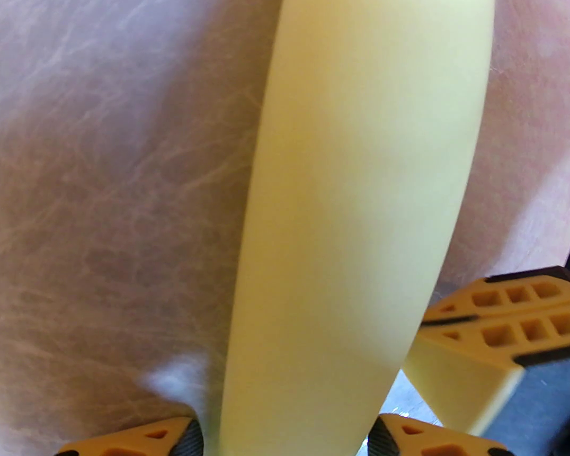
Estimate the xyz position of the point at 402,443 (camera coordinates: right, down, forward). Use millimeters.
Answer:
(28, 49, 68)

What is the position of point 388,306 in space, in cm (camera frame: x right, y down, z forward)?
(1.8, 1.4, 6.0)

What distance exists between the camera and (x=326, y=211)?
5.4 cm

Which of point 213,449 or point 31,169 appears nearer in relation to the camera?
point 31,169

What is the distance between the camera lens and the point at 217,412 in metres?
0.089

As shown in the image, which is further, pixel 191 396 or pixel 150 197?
pixel 191 396

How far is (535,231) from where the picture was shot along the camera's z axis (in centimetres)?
18.3

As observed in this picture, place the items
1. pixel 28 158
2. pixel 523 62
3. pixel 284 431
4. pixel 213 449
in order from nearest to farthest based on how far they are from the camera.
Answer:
pixel 28 158, pixel 284 431, pixel 213 449, pixel 523 62

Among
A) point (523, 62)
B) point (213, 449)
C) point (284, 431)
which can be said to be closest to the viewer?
point (284, 431)

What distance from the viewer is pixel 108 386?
0.068 meters

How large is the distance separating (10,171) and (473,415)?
12.2 cm

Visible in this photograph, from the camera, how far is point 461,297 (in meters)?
0.108

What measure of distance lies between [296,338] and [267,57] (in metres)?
0.053

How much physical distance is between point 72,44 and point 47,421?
0.083 metres

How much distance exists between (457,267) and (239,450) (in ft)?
0.354

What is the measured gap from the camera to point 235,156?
0.225 ft

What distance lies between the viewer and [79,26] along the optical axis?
0.044m

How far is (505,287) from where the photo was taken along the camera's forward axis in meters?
0.105

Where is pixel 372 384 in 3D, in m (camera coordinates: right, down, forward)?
(0.019, 0.032, 0.068)

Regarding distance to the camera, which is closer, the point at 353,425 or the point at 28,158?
the point at 28,158

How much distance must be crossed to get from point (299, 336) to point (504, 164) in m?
0.125

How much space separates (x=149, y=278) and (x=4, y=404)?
0.167ft

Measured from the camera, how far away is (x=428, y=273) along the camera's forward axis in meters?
0.062
